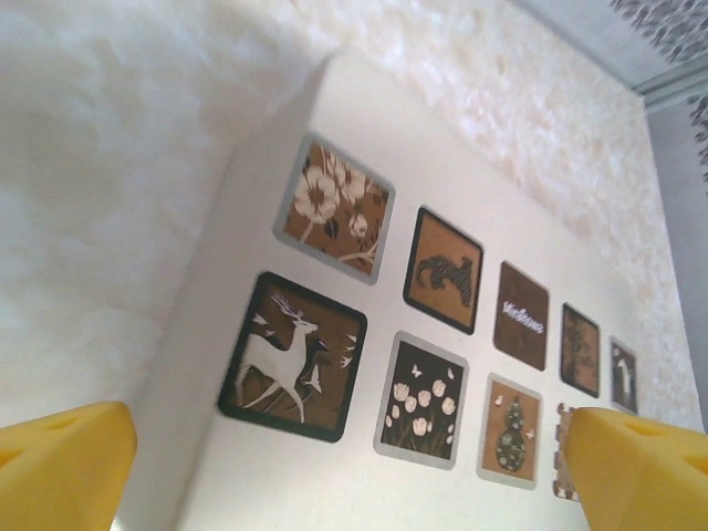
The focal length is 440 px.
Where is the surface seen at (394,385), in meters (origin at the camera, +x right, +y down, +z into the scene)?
(0.015, 0.037, 0.140)

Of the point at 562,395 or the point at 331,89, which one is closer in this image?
the point at 331,89

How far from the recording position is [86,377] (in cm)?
16.1

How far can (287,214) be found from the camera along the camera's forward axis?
0.416 feet

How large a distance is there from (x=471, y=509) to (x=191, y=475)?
0.102 meters

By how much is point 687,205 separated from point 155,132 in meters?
0.728

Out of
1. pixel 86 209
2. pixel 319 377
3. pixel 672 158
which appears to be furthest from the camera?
pixel 672 158

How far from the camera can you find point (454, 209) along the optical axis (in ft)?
0.567

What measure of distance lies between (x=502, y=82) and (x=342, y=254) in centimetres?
33.0

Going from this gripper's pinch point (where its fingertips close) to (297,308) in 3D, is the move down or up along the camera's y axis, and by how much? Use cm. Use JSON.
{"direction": "up", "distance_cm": 2.3}

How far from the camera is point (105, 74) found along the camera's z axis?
0.602 ft

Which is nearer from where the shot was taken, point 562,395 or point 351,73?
point 351,73

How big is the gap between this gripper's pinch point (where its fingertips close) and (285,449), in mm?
30

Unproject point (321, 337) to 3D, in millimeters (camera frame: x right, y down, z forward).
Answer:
(-7, 20, 126)

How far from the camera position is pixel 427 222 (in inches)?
6.37

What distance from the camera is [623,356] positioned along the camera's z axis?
244 millimetres

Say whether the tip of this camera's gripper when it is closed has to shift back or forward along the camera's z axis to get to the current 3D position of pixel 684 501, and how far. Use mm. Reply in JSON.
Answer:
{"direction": "back", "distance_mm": 31}

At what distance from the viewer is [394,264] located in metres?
0.148

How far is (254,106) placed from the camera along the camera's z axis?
0.740 ft

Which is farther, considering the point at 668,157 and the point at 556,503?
the point at 668,157

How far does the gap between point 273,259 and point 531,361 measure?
12.8 cm

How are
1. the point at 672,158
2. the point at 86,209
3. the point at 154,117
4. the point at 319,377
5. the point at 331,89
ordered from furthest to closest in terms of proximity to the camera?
1. the point at 672,158
2. the point at 154,117
3. the point at 86,209
4. the point at 331,89
5. the point at 319,377

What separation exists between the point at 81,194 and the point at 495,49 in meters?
0.363

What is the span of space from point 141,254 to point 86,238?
0.021 meters

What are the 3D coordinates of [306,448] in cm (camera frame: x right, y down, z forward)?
(-1.1, 4.9, 11.8)

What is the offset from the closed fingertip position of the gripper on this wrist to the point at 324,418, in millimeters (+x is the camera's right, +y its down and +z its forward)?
(-7, 8, 29)

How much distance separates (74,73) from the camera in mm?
176
